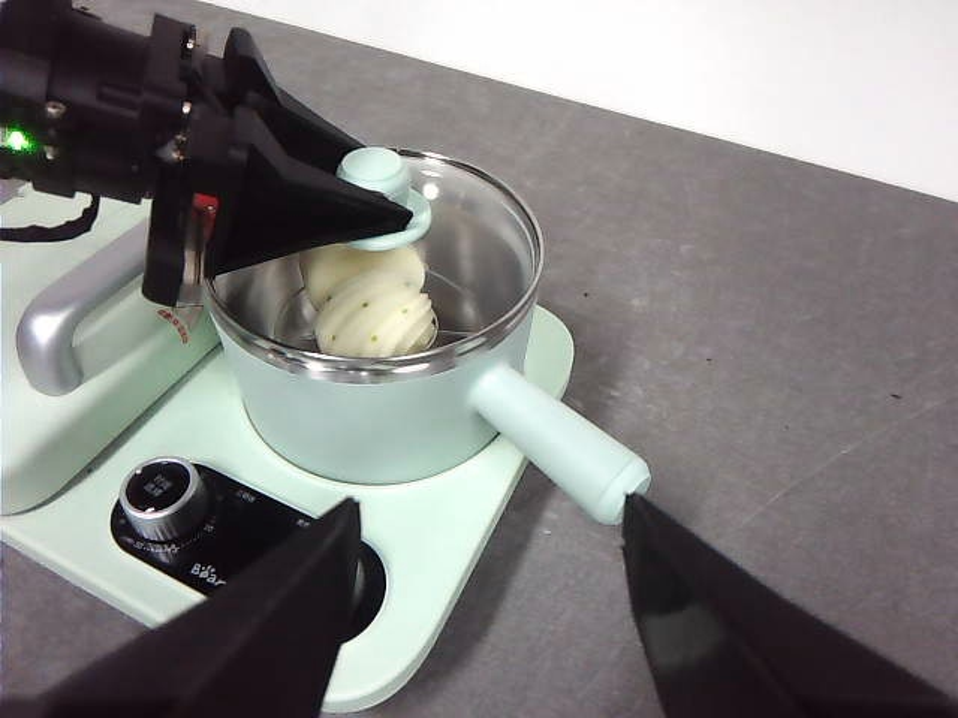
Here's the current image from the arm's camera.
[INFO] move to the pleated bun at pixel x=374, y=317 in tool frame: Left: 0.055 m, down: 0.025 m and forward: 0.195 m
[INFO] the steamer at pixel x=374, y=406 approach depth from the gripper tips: 0.154 m
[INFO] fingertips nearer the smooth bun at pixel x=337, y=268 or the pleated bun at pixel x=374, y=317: The pleated bun
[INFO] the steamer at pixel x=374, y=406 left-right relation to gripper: Left
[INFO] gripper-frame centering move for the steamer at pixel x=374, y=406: Left: 0.050 m and down: 0.050 m
